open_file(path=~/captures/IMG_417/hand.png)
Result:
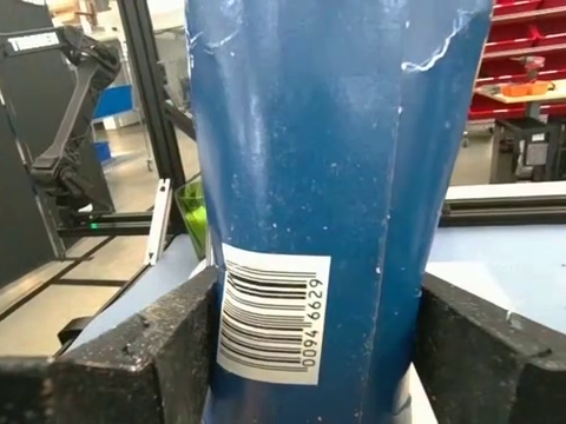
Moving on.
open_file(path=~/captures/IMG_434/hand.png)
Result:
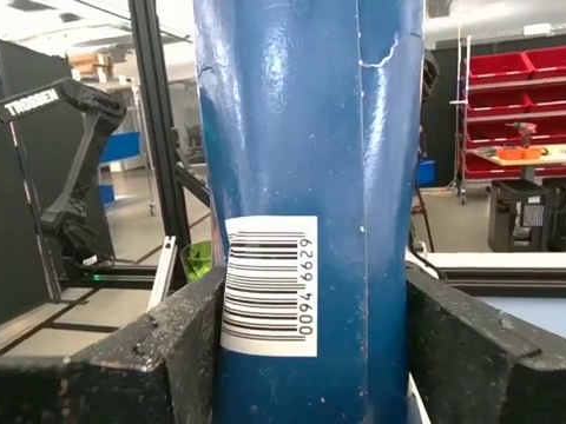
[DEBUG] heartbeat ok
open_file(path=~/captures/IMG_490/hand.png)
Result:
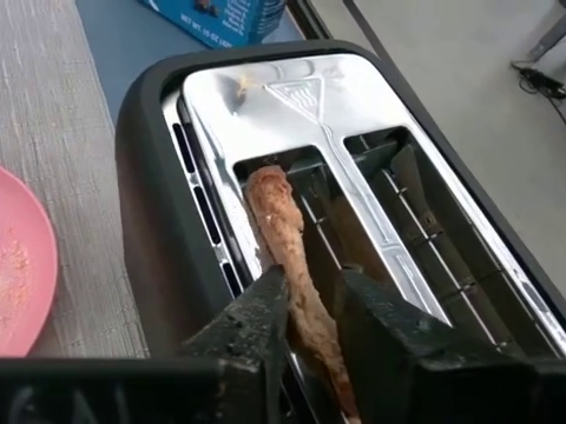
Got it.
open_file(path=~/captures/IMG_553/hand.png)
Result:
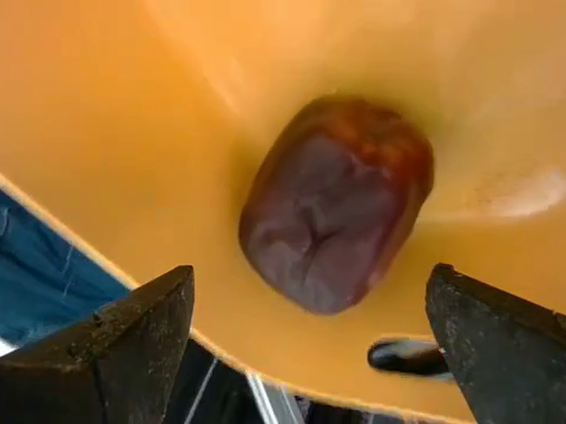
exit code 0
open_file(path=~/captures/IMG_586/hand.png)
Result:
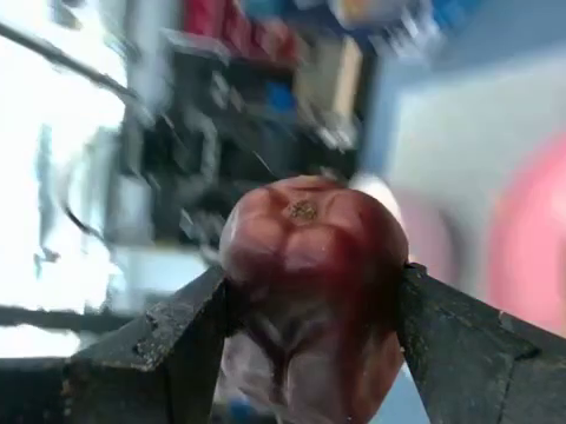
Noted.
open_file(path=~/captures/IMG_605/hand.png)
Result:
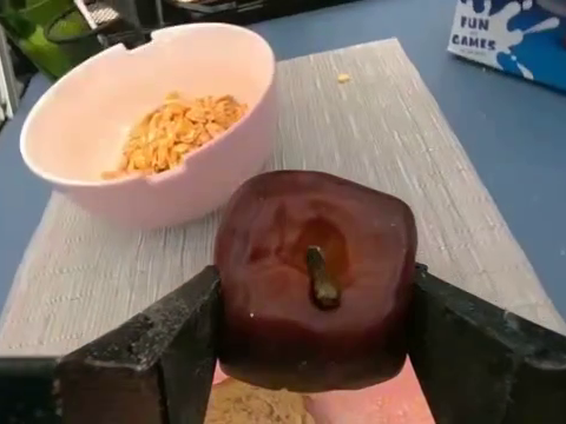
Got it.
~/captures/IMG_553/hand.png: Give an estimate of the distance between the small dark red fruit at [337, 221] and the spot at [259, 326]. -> About 0.069 metres
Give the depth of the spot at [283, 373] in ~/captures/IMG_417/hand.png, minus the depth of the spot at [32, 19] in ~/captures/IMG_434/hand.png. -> -3.249 metres
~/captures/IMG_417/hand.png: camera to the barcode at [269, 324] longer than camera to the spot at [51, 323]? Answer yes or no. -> No
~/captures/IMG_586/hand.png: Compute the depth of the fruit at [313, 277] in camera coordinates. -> About 0.092 metres
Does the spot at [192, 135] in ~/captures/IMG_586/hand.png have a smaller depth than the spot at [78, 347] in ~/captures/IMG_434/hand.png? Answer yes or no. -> Yes
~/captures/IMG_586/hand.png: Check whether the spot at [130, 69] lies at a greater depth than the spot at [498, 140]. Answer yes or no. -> Yes
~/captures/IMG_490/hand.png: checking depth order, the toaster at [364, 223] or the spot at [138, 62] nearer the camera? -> The toaster at [364, 223]
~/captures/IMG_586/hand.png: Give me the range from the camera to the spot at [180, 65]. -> About 3.825 metres
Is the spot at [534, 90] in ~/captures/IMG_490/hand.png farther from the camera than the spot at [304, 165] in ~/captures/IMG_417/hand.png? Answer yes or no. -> Yes
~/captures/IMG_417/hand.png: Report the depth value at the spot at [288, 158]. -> About 0.073 metres
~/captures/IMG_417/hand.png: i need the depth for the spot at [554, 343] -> About 0.063 metres
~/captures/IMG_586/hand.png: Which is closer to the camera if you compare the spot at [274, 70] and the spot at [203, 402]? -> The spot at [203, 402]
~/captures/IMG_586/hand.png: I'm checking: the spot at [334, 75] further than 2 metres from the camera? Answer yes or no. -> Yes
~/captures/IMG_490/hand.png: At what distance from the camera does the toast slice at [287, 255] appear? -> About 0.114 metres
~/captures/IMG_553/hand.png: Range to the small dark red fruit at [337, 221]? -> About 0.130 metres
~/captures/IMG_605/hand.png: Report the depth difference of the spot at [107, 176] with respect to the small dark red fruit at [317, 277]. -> About 0.208 metres
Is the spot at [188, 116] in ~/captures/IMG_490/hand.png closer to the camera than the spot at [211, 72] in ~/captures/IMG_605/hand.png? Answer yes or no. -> Yes
